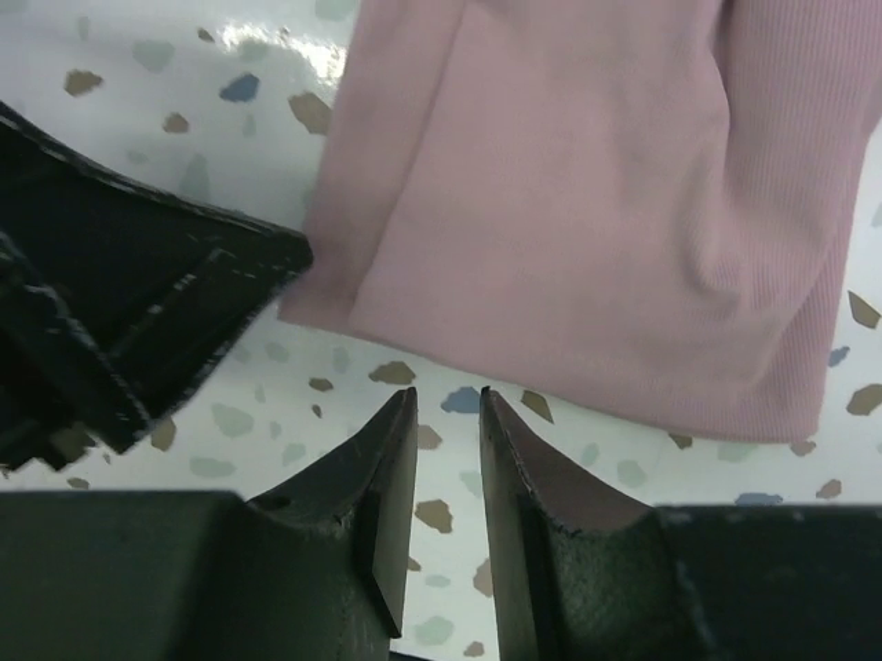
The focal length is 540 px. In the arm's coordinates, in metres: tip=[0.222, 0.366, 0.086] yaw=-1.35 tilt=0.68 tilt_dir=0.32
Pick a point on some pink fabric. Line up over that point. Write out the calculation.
Pink fabric: at (586, 200)
Where the gripper would land: (463, 346)
Offset right in the image: about 0.047 m
Offset up in the image: about 0.057 m
Image right, in the arm's axes = (cos(yaw), sin(yaw)) = (cos(-1.35), sin(-1.35)) = (0.219, -0.976)
Image up, in the arm's axes = (-sin(yaw), cos(yaw)) = (0.976, 0.219)
Move = offset right * image right + offset up * image up = 0.047 * (0.219, -0.976) + 0.057 * (0.976, 0.219) = (0.066, -0.033) m
Goal = tip + move = (0.222, 0.366) + (0.066, -0.033) = (0.288, 0.333) m
Length of the move = sqrt(0.066^2 + (-0.033)^2) = 0.074 m
Lined up before the move (within 0.02 m)? 0.074 >= 0.02, so no
